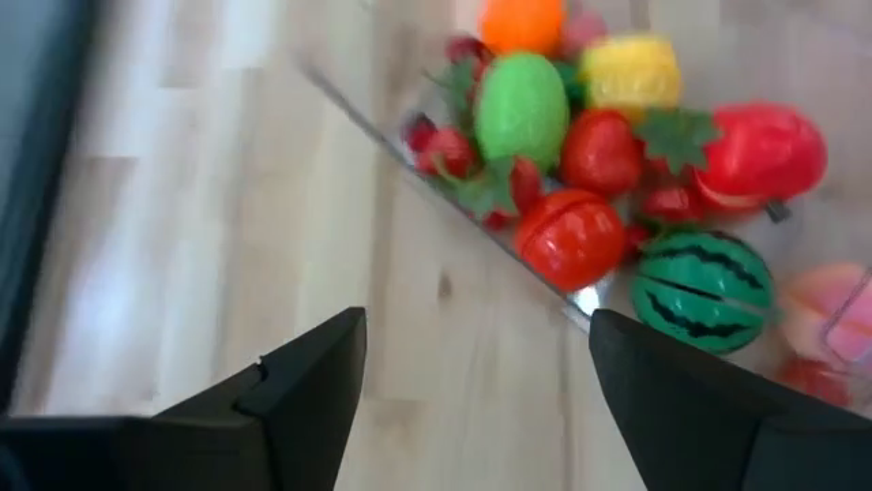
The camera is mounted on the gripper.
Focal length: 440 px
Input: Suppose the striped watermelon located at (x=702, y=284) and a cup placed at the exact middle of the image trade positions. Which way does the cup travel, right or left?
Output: Right.
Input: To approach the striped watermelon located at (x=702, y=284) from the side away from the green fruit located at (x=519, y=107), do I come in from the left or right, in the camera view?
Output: Right.
